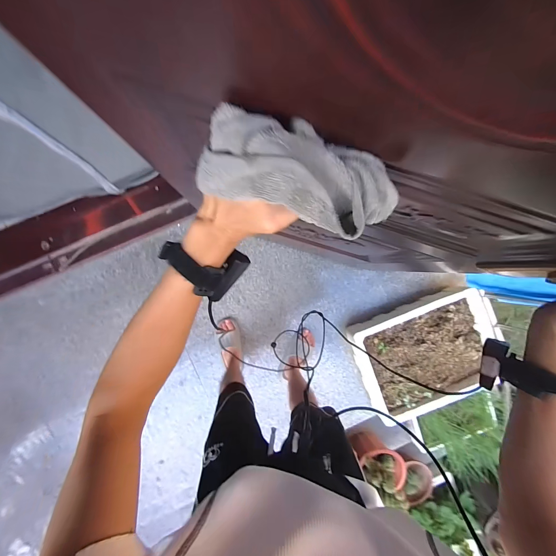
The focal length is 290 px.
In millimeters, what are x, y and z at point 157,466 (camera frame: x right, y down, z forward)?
(-538, 844, 1280)

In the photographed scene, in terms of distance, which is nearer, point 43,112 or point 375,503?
point 375,503

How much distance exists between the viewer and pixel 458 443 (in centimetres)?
133.3

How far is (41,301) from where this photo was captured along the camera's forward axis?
48.47 inches

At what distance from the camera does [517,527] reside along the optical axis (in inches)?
12.32

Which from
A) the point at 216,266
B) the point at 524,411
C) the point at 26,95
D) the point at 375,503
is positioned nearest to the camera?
the point at 216,266

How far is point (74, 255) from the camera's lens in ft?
4.01

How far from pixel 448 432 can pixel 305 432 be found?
0.94 meters

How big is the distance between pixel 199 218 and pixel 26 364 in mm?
1419

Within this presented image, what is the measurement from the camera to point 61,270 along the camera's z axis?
1222 mm

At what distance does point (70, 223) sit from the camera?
1203 millimetres

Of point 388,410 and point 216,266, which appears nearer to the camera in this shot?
point 216,266

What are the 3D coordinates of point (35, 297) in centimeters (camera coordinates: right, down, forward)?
(-103.6, 8.4, 122.1)

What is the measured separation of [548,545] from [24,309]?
1.64 meters

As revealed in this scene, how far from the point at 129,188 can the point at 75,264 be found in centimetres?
40.2

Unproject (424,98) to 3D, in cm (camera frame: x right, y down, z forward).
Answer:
(8.5, -10.5, 16.7)

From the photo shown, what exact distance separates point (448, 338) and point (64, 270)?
1702 mm

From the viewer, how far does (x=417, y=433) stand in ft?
4.63

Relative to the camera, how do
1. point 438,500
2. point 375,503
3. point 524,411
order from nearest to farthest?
point 524,411 < point 375,503 < point 438,500

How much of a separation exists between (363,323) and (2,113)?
1399 mm

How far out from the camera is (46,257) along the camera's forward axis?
3.981 ft

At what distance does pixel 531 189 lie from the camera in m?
0.42

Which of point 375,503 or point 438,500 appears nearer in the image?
point 375,503
